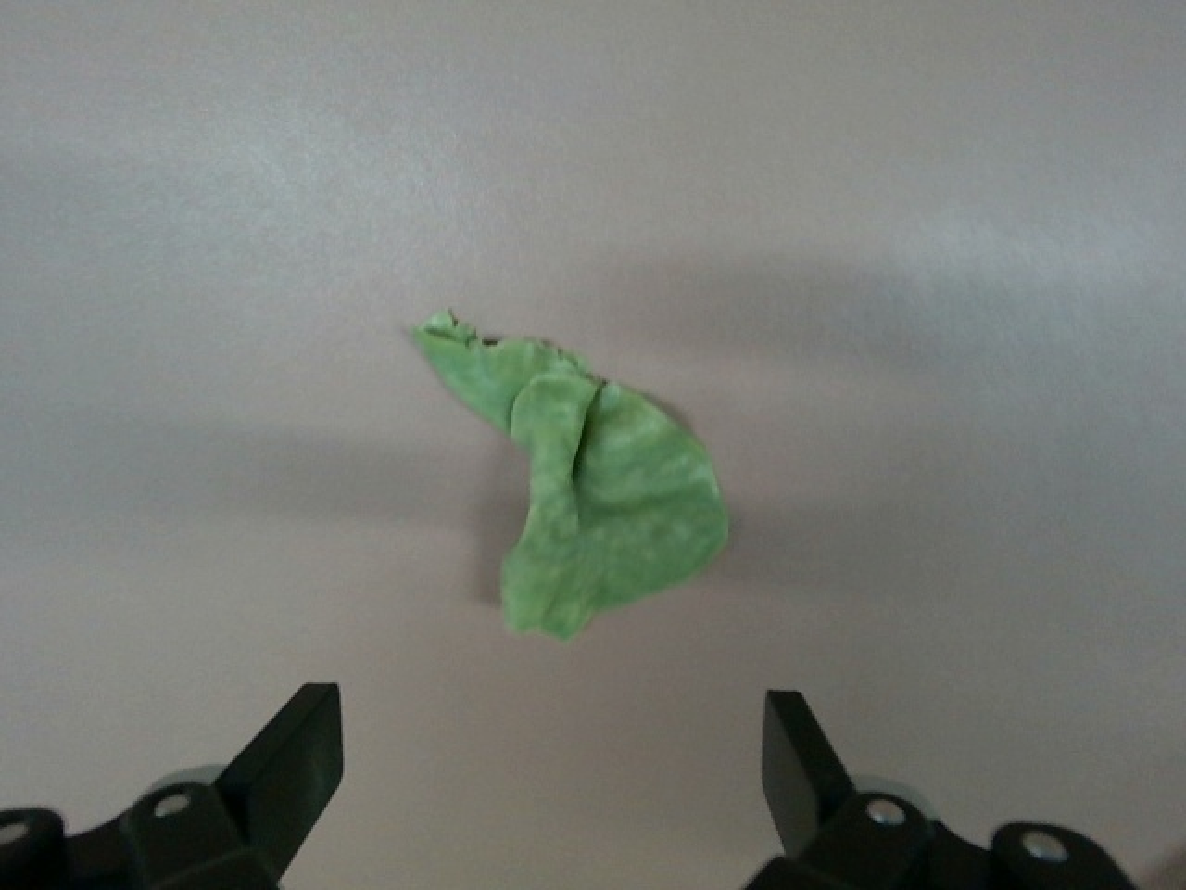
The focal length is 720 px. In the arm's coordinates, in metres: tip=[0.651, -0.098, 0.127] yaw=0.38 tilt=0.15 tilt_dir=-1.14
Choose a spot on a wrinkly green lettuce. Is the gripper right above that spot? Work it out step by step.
Wrinkly green lettuce: pixel (627, 518)
Spot straight below the gripper: (569, 550)
Offset right in the picture ≈ 0.022 m
Offset up in the picture ≈ 0.009 m
Picture right, in the arm's axes = (cos(yaw), sin(yaw)) = (cos(0.38), sin(0.38)) = (0.929, 0.371)
Picture up, in the arm's axes = (-sin(yaw), cos(yaw)) = (-0.371, 0.929)
Move = offset right × picture right + offset up × picture up = 0.022 × (0.929, 0.371) + 0.009 × (-0.371, 0.929) = (0.017, 0.017) m
Target = tip + move = (0.651, -0.098) + (0.017, 0.017) = (0.668, -0.081) m
Distance to move = √(0.017² + 0.017²) = 0.024 m
Lined up (within 0.02 m)? 0.024 ≥ 0.02, so no
